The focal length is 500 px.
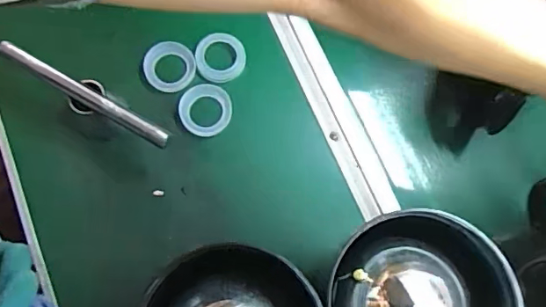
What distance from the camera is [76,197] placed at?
55.9 cm

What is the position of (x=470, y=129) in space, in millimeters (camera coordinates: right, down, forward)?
(217, -26, 544)

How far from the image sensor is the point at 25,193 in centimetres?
55.7

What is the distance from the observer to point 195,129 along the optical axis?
0.549 m

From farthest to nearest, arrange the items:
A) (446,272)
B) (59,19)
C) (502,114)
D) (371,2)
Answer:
(59,19)
(502,114)
(446,272)
(371,2)

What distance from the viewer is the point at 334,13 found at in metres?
0.292

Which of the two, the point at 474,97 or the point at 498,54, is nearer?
the point at 498,54

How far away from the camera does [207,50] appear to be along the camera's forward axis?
0.572 m

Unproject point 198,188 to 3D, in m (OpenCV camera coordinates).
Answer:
(-0.083, 0.039, 0.549)

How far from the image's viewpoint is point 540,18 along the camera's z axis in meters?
0.300

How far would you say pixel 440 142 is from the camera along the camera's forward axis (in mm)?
559

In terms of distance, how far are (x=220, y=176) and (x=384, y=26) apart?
297 mm

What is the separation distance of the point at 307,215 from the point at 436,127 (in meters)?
0.178

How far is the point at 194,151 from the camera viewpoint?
54.9 cm

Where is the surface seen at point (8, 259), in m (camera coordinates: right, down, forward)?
(-0.186, 0.074, 0.348)

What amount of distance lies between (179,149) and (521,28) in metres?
0.359

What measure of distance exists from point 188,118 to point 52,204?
0.184m

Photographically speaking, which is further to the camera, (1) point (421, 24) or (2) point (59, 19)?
(2) point (59, 19)

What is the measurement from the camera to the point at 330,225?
538mm

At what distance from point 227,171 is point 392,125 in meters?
0.195

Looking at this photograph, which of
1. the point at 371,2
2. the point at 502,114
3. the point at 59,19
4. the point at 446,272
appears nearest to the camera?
the point at 371,2

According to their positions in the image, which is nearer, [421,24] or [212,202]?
[421,24]

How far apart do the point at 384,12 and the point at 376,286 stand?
0.201 metres
